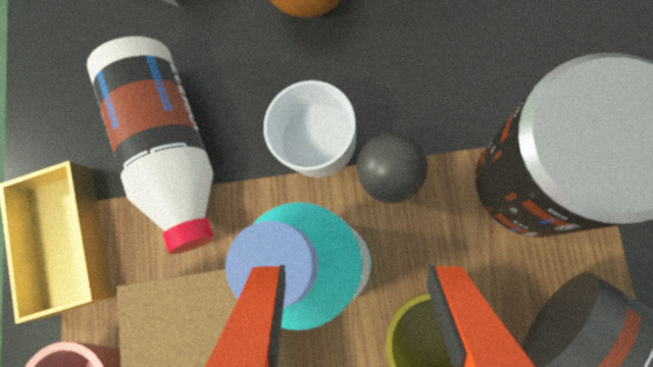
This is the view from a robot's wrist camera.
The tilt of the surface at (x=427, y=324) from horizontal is 0 degrees.
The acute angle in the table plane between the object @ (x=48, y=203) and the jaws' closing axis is 74 degrees.
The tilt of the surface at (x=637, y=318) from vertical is 51 degrees.
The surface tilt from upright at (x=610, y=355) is 84 degrees.
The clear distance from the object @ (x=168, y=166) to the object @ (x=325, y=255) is 4.8 centimeters.
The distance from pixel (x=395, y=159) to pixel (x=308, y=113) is 8.4 centimeters.
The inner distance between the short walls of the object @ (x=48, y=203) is 9.6 centimeters.
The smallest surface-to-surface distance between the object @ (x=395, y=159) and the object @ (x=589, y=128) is 3.2 centimeters.
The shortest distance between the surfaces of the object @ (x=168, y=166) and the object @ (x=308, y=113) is 4.5 centimeters.
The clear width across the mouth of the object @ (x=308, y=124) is 5.5 centimeters.
